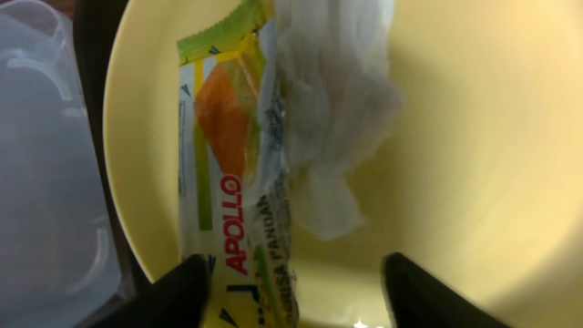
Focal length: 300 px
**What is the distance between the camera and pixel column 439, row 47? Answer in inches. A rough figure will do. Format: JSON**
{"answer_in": 4}

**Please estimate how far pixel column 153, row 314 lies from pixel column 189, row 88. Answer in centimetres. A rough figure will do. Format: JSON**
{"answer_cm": 7}

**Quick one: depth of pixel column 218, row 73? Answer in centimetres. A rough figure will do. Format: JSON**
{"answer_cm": 10}

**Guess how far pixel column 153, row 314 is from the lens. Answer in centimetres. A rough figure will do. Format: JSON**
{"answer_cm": 7}

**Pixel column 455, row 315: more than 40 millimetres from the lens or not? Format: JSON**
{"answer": true}

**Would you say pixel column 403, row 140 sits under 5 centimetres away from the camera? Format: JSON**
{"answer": false}

